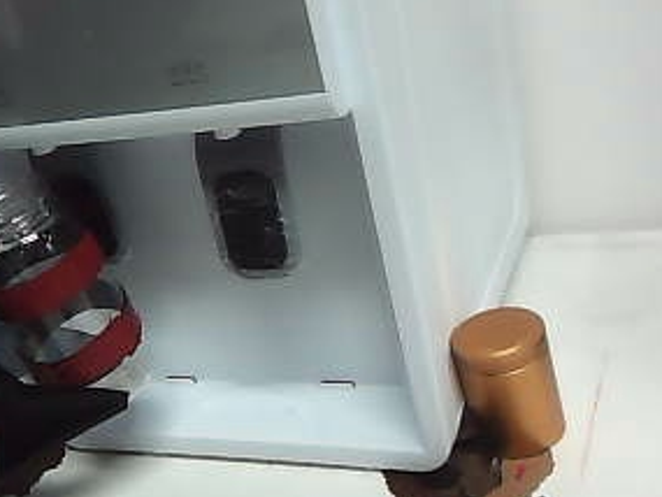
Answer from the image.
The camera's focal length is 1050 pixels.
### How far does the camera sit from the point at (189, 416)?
Somewhere near 60 centimeters.

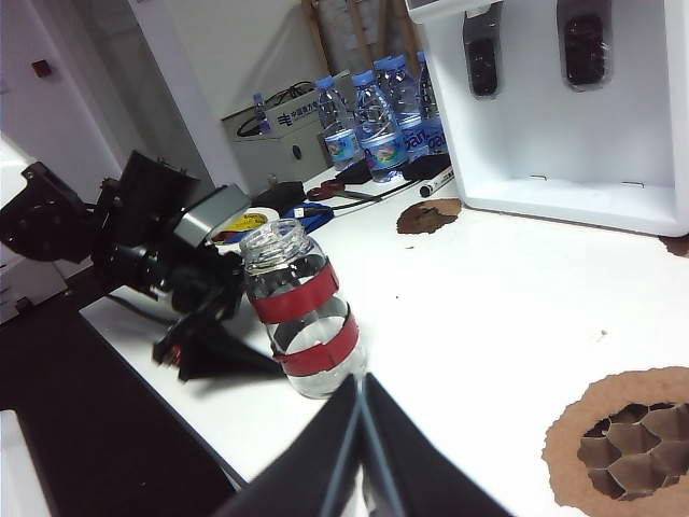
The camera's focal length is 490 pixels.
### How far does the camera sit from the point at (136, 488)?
Somewhere near 156 centimeters.

